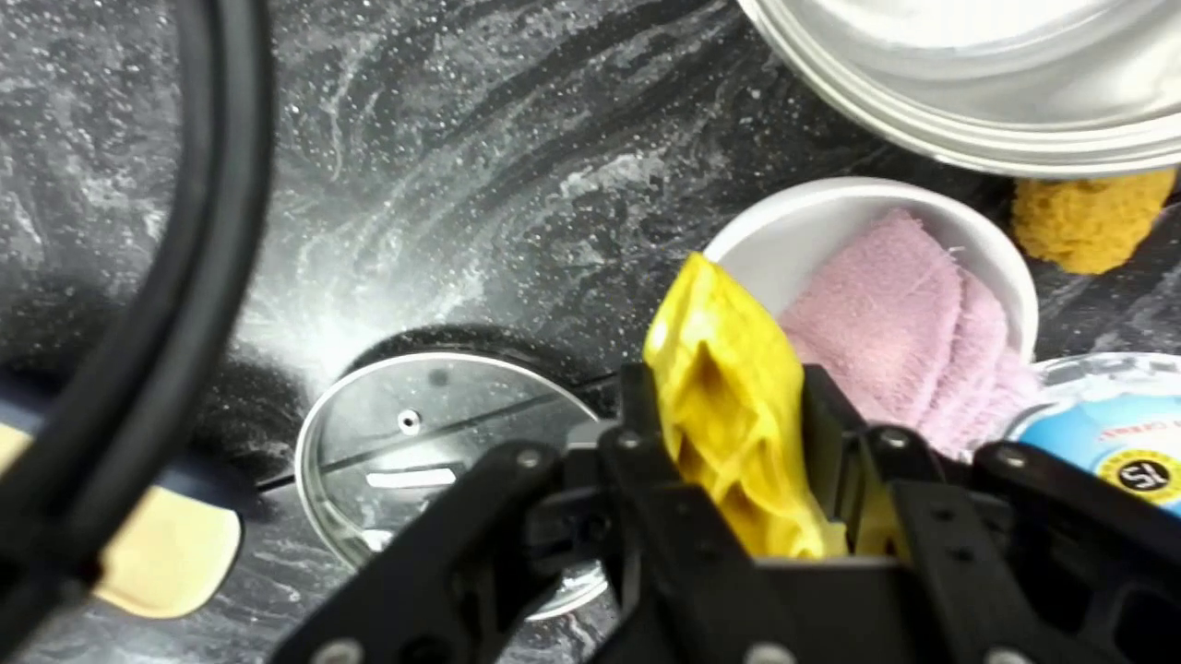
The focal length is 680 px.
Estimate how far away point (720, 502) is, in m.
0.158
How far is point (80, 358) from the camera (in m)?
0.323
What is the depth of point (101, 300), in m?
0.306
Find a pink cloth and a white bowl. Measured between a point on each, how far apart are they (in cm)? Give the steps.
Pink cloth: at (885, 317), depth ≈ 24.0 cm
White bowl: at (779, 231), depth ≈ 24.0 cm
Difference across the image ≈ 4.8 cm
Depth difference = 24.0 − 24.0 = 0.0 cm
Distance = √(difference across the image² + depth difference²) = √(4.8² + 0.0²) = 4.8 cm
